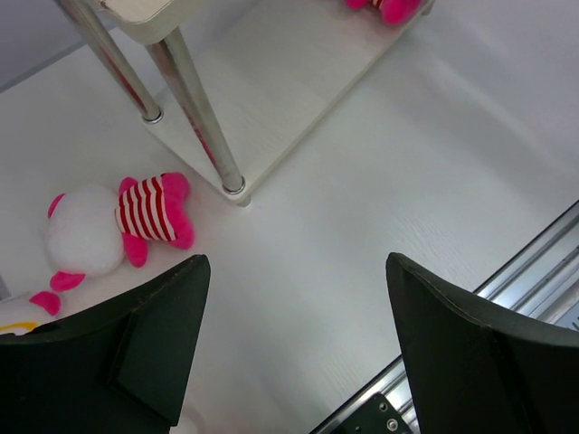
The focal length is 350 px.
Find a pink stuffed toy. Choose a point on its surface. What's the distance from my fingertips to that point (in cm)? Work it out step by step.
Where the fingertips would meet: at (296, 263), depth ≈ 14.9 cm
Pink stuffed toy: at (97, 225), depth ≈ 43.3 cm
Ahead = object depth − fingertip depth = 43.3 − 14.9 = 28.4 cm
Right of the fingertips ≈ -24.4 cm
Down from the fingertips ≈ -0.9 cm
Distance = √(ahead² + right² + down²) = √(28.4² + (-24.4)² + (-0.9)²) = 37.5 cm
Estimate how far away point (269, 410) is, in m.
0.439
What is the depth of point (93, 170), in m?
0.537
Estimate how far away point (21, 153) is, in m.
0.547
